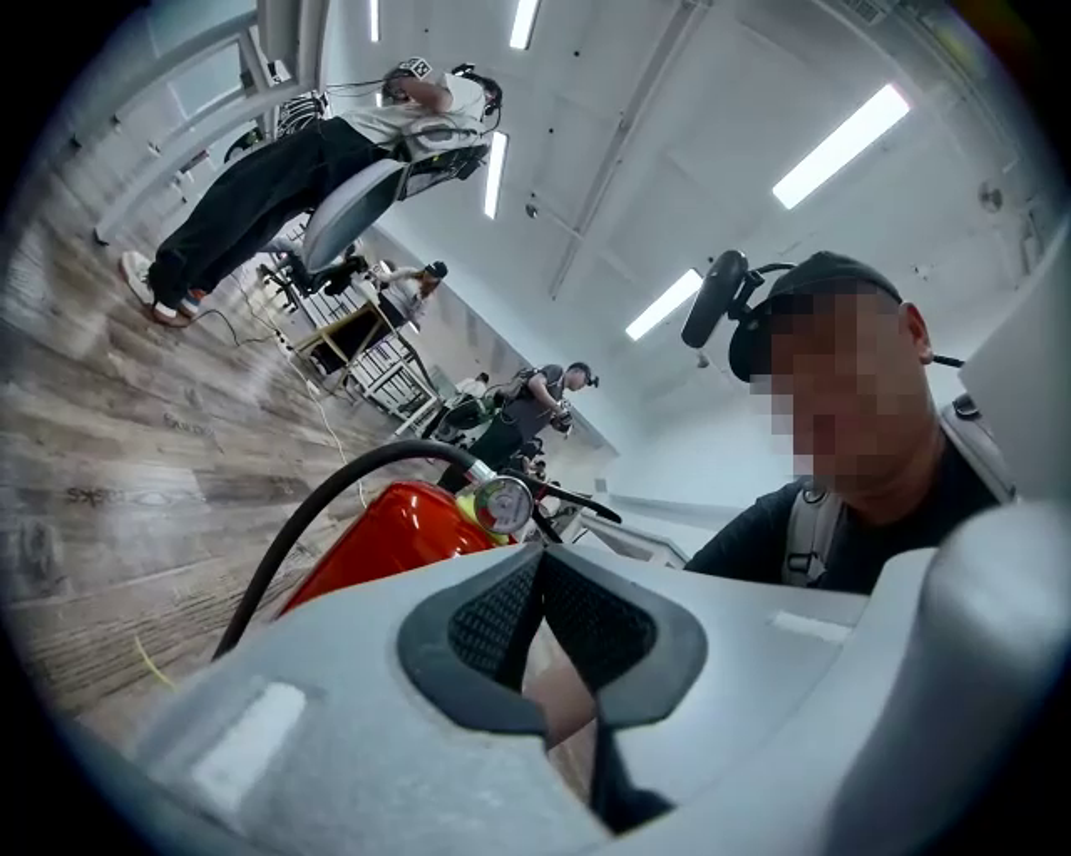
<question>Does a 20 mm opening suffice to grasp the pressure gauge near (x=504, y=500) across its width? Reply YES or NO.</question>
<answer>NO.</answer>
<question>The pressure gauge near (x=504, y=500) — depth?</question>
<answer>I'd say 0.155 m.</answer>
